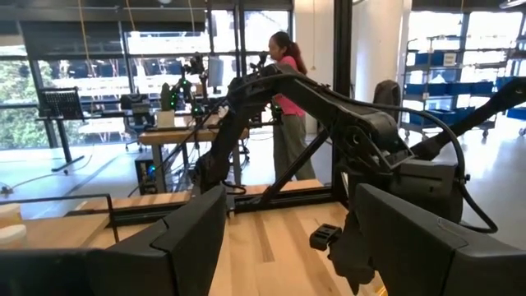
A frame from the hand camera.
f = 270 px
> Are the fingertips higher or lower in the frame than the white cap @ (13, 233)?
Higher.
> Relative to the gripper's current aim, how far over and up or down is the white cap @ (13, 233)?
0.270 m left, 0.117 m down.
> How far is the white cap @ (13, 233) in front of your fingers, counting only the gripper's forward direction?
0.129 m.
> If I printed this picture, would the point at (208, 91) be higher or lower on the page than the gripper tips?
Higher.
